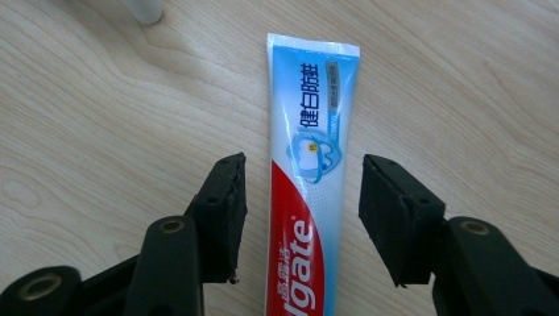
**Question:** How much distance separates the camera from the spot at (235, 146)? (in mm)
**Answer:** ~178 millimeters

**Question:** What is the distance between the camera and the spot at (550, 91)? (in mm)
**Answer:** ~187 millimeters

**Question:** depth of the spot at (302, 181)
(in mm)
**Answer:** ~151 millimeters

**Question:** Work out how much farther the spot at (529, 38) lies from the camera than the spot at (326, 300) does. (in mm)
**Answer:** ~42 millimeters

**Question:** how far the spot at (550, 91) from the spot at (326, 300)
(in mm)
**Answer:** ~198 millimeters

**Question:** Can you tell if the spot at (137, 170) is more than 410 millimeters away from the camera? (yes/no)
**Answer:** no

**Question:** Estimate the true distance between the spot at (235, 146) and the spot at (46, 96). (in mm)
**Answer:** ~120 millimeters

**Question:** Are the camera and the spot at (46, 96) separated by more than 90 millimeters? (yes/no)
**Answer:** yes

